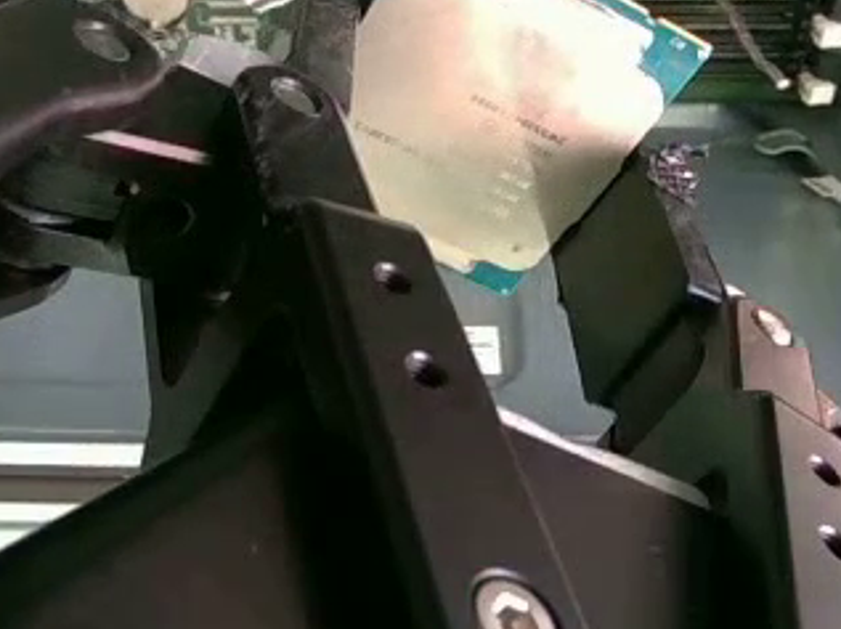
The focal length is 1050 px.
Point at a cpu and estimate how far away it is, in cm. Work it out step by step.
Pixel: (508, 99)
Edges: (356, 32), (614, 174)
Size in the image = sqrt((614 - 356)**2 + (174 - 32)**2) = 294 px
Actual size ~ 4.2 cm
Depth = focal length * actual size / size in the image = 1050 * 4.2 / 294 = 15.0 cm
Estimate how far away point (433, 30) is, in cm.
13.8
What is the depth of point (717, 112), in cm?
33.9
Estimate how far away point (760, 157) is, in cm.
32.5
